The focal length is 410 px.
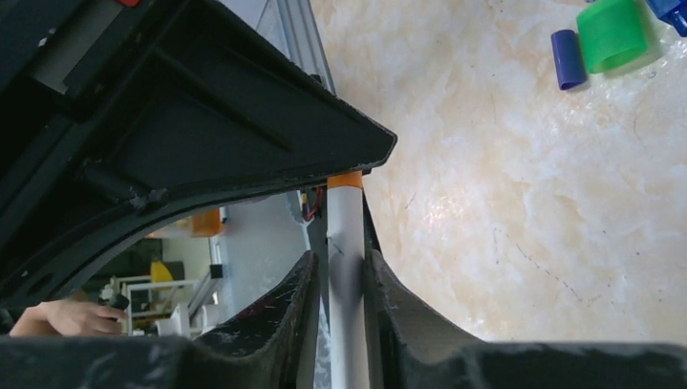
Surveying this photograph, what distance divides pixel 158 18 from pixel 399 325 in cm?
10.5

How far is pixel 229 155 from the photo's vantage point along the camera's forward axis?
0.430ft

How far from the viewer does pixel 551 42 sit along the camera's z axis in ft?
0.735

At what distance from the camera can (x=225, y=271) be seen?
2.637ft

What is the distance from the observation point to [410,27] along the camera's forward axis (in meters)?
0.344

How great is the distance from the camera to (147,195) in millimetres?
113

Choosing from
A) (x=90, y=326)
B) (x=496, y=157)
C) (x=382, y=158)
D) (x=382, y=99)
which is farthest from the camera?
(x=90, y=326)

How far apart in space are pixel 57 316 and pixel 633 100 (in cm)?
80.2

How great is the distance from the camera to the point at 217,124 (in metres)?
0.132

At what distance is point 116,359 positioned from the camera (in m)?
0.033

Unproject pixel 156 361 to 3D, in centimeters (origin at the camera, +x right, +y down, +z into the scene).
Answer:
(-1.5, 1.3, 3.3)

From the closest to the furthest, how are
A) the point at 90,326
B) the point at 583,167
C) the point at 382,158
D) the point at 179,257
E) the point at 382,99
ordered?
the point at 382,158
the point at 583,167
the point at 382,99
the point at 90,326
the point at 179,257

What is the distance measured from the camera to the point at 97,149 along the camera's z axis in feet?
0.373

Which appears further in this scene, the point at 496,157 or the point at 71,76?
the point at 496,157

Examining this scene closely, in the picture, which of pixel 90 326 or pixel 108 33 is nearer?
pixel 108 33

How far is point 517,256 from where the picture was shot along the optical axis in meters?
0.252

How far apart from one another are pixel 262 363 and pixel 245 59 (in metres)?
0.115

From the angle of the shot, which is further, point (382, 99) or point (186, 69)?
point (382, 99)

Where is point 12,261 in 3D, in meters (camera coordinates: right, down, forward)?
(-0.081, 0.016, 0.102)

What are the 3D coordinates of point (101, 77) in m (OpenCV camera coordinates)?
(-0.062, -0.030, 0.108)

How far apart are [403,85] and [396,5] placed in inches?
2.93

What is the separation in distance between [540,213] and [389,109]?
0.173 meters

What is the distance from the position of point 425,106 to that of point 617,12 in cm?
15.1
